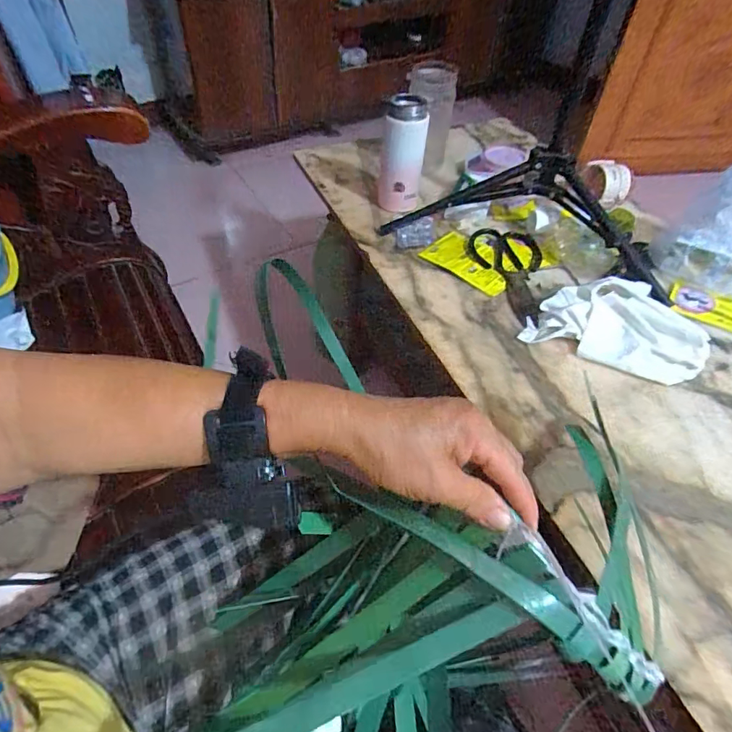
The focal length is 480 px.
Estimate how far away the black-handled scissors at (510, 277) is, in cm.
68.6
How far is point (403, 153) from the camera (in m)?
0.736
